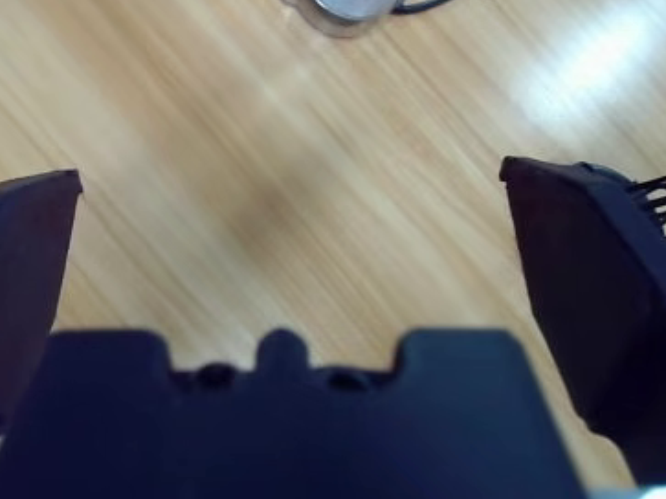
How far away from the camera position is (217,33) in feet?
1.121

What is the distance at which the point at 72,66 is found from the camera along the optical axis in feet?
1.017

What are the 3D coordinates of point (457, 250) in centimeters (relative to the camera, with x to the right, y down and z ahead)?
(8.2, 0.0, 37.1)

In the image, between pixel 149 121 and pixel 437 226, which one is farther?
pixel 437 226

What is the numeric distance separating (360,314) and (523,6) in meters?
0.271

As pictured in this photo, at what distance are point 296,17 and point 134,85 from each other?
12.0 cm

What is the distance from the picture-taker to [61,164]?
30.1 cm

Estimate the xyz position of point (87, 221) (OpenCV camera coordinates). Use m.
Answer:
(-0.141, -0.016, 0.302)

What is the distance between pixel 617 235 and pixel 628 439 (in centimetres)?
3.1

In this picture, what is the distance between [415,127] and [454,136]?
29 millimetres

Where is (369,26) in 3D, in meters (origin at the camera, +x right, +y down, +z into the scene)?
(0.025, -0.153, 0.366)

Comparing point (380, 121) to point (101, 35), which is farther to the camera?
point (380, 121)

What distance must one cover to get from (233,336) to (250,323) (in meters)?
0.012

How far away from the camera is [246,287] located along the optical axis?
325 millimetres

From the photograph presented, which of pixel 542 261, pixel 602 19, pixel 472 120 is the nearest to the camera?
pixel 542 261

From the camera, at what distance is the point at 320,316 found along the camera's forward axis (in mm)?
336

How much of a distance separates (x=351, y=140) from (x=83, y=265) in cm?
18.4

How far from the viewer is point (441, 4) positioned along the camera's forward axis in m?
0.397

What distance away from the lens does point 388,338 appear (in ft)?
1.142

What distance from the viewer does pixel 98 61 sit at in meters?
0.315

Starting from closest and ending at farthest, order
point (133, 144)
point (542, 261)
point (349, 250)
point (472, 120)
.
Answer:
point (542, 261), point (133, 144), point (349, 250), point (472, 120)

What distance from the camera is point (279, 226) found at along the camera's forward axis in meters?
0.337

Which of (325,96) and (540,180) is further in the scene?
(325,96)
